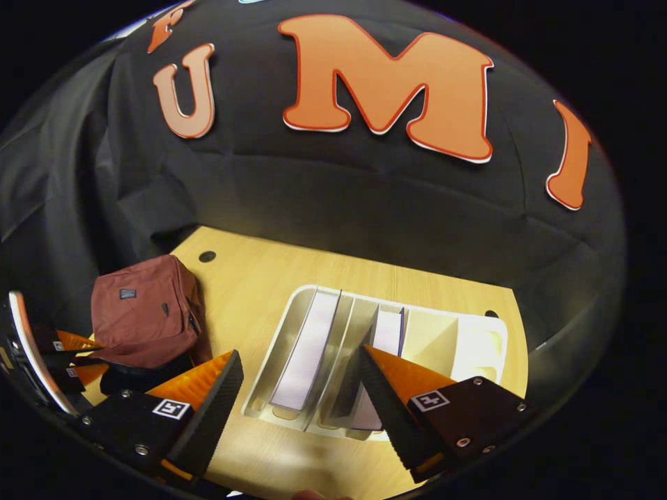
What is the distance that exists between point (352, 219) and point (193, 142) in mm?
392

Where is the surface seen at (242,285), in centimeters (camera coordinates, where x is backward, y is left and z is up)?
(-45.0, 19.6, -8.9)

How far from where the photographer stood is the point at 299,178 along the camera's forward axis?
0.389 metres

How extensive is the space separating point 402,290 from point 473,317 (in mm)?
206

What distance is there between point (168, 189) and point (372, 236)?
1.853 feet

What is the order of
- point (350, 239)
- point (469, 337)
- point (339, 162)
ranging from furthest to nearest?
point (350, 239) → point (339, 162) → point (469, 337)

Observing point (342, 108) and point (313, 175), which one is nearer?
point (342, 108)

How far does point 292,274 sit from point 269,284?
55 mm

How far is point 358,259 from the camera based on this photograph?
0.543 meters

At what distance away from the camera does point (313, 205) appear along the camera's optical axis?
0.442 m

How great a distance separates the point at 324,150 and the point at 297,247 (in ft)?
0.956

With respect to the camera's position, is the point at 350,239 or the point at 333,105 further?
the point at 350,239

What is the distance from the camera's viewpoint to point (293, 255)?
529mm

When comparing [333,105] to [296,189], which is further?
[296,189]

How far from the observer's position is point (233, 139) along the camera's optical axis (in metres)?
0.339

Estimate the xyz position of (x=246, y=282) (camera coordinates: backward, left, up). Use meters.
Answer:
(-0.456, 0.187, -0.082)

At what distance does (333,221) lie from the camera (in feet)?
1.548

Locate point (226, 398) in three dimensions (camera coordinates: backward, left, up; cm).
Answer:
(-8.4, 5.2, -9.2)

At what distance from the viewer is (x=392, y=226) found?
45.0 cm

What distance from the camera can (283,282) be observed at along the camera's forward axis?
1.525 ft

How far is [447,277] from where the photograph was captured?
1.703 ft

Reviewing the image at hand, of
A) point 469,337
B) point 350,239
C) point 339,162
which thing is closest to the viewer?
point 469,337

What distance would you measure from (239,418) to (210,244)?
0.507 m
